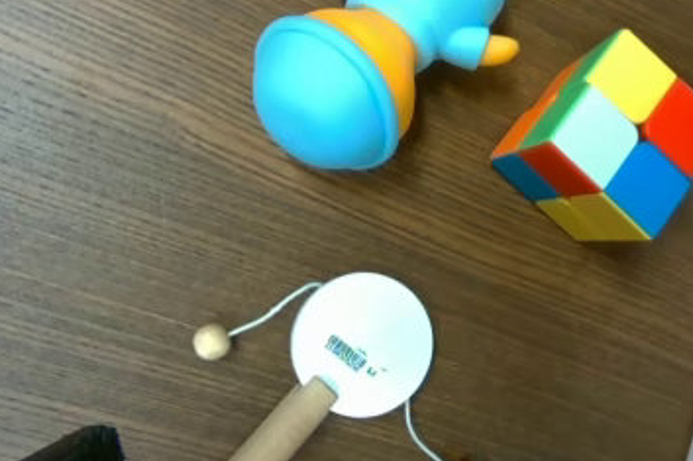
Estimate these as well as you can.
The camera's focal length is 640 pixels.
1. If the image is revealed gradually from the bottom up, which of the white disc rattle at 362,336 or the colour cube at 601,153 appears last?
The colour cube.
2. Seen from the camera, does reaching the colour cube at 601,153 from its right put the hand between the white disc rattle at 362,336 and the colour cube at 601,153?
No.
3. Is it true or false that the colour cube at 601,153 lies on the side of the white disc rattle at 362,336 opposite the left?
True.
